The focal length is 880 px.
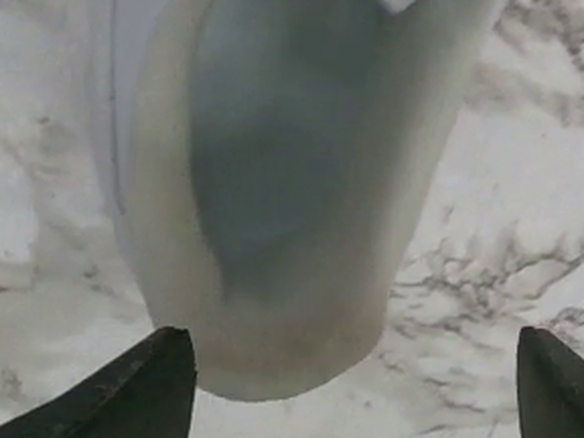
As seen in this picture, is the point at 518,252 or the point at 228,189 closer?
the point at 228,189

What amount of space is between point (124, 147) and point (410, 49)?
6.1 cm

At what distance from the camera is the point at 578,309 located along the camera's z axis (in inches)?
12.41

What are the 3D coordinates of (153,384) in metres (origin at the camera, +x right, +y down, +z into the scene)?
(-0.019, 0.023, 0.123)

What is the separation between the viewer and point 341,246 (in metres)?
0.18

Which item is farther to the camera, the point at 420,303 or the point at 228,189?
the point at 420,303

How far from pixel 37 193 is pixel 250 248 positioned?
0.337 ft

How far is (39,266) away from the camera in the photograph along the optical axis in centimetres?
27.8

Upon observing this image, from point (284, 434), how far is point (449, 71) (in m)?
0.18

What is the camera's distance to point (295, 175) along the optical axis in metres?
0.19

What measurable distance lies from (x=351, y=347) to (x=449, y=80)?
2.24 inches

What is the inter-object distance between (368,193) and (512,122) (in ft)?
0.39

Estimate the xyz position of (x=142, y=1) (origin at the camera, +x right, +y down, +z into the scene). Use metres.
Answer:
(-0.027, -0.041, 0.170)

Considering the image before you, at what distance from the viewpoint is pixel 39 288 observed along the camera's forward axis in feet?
0.92

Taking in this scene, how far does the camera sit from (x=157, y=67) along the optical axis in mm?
174

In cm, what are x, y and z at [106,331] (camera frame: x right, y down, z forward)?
(-5.8, 3.6, 29.0)

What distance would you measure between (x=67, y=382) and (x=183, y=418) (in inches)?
6.47

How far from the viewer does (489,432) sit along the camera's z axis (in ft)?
1.08

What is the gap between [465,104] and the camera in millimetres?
278

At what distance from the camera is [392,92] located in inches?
7.04
